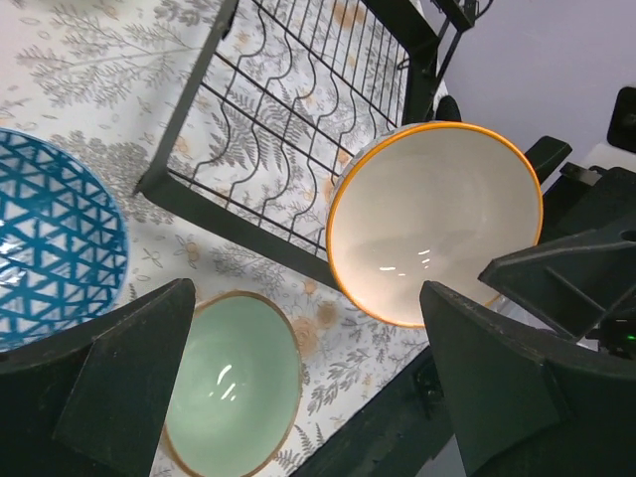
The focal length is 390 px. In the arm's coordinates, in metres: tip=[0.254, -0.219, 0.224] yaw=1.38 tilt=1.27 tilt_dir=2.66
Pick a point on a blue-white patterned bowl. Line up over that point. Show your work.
Blue-white patterned bowl: at (63, 228)
Spot straight below the gripper: (130, 320)
Offset right in the picture ≈ -0.060 m
Offset up in the picture ≈ 0.048 m
Picture right, in the arm's axes = (cos(yaw), sin(yaw)) = (cos(1.38), sin(1.38)) = (0.190, 0.982)
Picture up, in the arm's axes = (-sin(yaw), cos(yaw)) = (-0.982, 0.190)
Move = offset right × picture right + offset up × picture up = -0.060 × (0.190, 0.982) + 0.048 × (-0.982, 0.190) = (-0.059, -0.050) m
New position = tip + move = (0.254, -0.219) + (-0.059, -0.050) = (0.195, -0.269) m
Distance to move = √((-0.059)² + (-0.050)²) = 0.077 m
Already lined up (within 0.02 m)? 0.077 ≥ 0.02, so no
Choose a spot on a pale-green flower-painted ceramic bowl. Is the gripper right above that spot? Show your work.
Pale-green flower-painted ceramic bowl: at (233, 409)
Spot straight below the gripper: (130, 320)
Offset right in the picture ≈ 0.071 m
Offset up in the picture ≈ -0.065 m
Picture right, in the arm's axes = (cos(yaw), sin(yaw)) = (cos(1.38), sin(1.38)) = (0.190, 0.982)
Picture up, in the arm's axes = (-sin(yaw), cos(yaw)) = (-0.982, 0.190)
Move = offset right × picture right + offset up × picture up = 0.071 × (0.190, 0.982) + (-0.065) × (-0.982, 0.190) = (0.077, 0.057) m
New position = tip + move = (0.254, -0.219) + (0.077, 0.057) = (0.331, -0.162) m
Distance to move = √(0.077² + 0.057²) = 0.096 m
Lined up (within 0.02 m)? 0.096 ≥ 0.02, so no
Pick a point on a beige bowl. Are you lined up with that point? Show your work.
Beige bowl: at (438, 199)
Spot straight below the gripper: (130, 320)
Offset right in the picture ≈ 0.090 m
Offset up in the picture ≈ 0.059 m
Picture right, in the arm's axes = (cos(yaw), sin(yaw)) = (cos(1.38), sin(1.38)) = (0.190, 0.982)
Picture up, in the arm's axes = (-sin(yaw), cos(yaw)) = (-0.982, 0.190)
Move = offset right × picture right + offset up × picture up = 0.090 × (0.190, 0.982) + 0.059 × (-0.982, 0.190) = (-0.041, 0.100) m
New position = tip + move = (0.254, -0.219) + (-0.041, 0.100) = (0.213, -0.119) m
Distance to move = √((-0.041)² + 0.100²) = 0.108 m
Lined up (within 0.02 m)? 0.108 ≥ 0.02, so no
